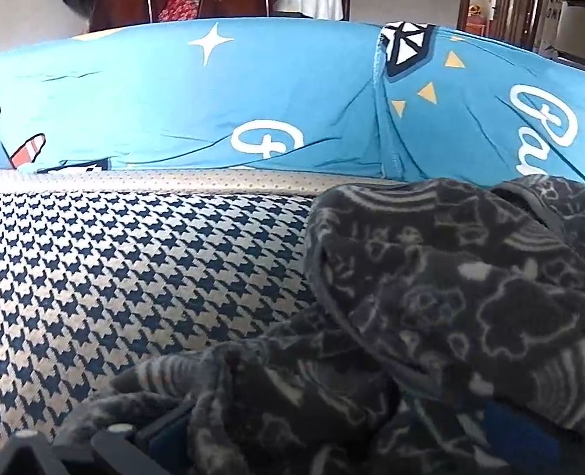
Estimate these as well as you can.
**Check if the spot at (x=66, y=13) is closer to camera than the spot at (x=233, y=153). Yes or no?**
No.

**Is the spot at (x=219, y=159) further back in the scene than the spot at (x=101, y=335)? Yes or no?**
Yes.

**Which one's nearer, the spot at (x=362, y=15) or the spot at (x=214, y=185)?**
The spot at (x=214, y=185).

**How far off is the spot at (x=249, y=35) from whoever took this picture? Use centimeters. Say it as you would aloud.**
Forty-three centimetres.

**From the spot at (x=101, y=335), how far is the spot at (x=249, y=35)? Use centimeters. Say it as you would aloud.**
Thirty-three centimetres.

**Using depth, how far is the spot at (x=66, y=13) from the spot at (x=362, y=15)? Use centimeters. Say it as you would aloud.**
Two hundred eighty-nine centimetres.

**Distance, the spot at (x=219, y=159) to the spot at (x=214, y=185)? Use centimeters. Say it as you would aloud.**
Four centimetres.

